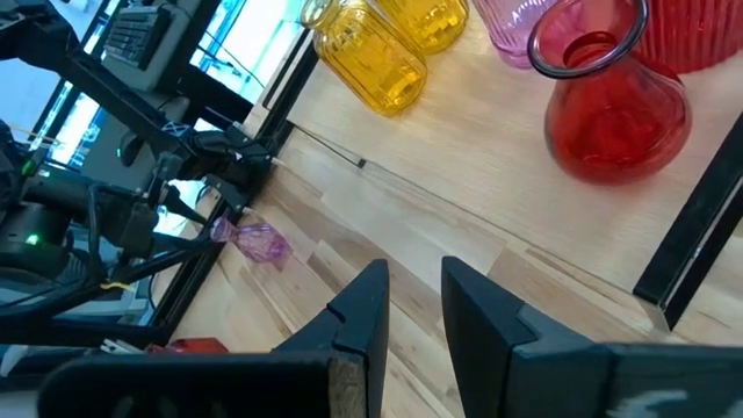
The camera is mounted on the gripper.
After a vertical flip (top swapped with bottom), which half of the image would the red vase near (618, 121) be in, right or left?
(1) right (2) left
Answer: 1
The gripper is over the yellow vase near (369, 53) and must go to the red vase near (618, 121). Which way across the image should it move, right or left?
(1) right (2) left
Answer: 1
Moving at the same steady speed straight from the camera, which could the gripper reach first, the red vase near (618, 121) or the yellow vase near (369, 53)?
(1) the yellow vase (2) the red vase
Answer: 2
